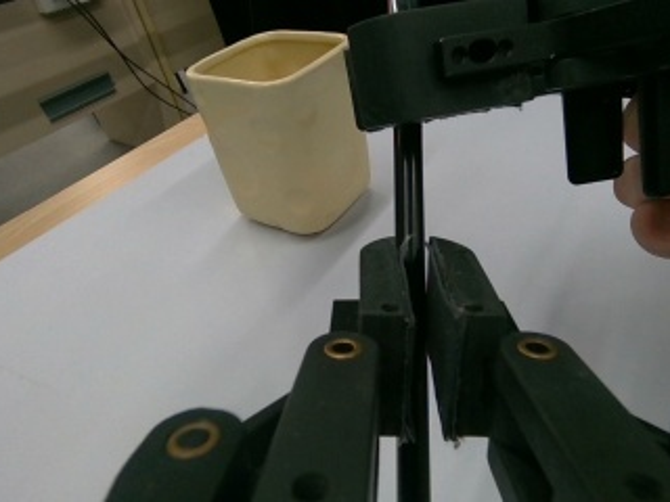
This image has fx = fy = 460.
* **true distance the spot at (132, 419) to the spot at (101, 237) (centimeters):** 17.5
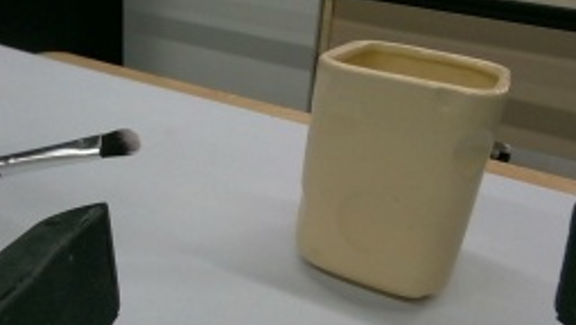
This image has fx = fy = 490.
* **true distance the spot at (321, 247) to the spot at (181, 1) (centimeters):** 163.7
